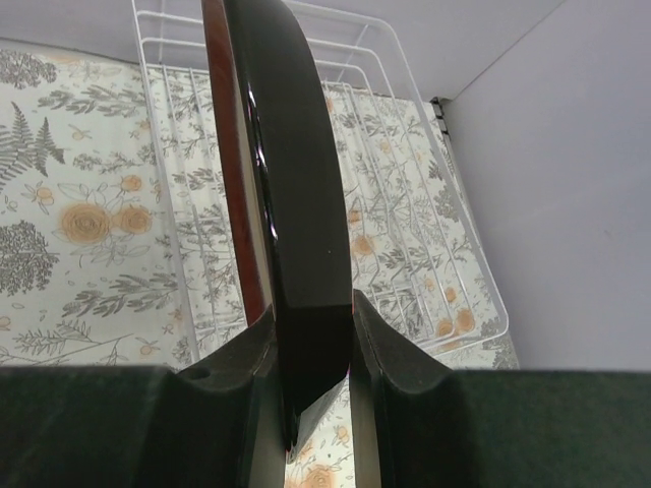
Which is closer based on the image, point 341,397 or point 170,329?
point 170,329

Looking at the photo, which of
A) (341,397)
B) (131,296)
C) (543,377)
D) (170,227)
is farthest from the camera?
(341,397)

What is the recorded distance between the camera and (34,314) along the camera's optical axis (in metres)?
0.32

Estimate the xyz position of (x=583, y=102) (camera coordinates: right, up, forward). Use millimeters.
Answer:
(326, 185, 500)

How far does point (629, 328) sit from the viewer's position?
0.47 metres

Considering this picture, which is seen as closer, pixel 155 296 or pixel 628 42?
pixel 155 296

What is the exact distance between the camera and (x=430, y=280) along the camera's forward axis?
21.00 inches

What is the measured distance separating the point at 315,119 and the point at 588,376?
88mm

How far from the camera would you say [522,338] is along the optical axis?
1.910 ft

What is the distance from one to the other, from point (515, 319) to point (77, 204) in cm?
57.9

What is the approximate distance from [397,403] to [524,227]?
596 mm

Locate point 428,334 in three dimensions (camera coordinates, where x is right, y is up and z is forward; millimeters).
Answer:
(129, -109, 502)

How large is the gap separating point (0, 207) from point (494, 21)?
1.970 feet

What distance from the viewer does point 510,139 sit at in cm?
59.1

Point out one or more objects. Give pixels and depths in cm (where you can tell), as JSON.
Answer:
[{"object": "white wire dish rack", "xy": [407, 203]}, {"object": "dark red-brown plate", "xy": [290, 173], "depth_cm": 10.0}]

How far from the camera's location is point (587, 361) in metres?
0.51

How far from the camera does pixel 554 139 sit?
53.3 cm

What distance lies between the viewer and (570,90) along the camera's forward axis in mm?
513
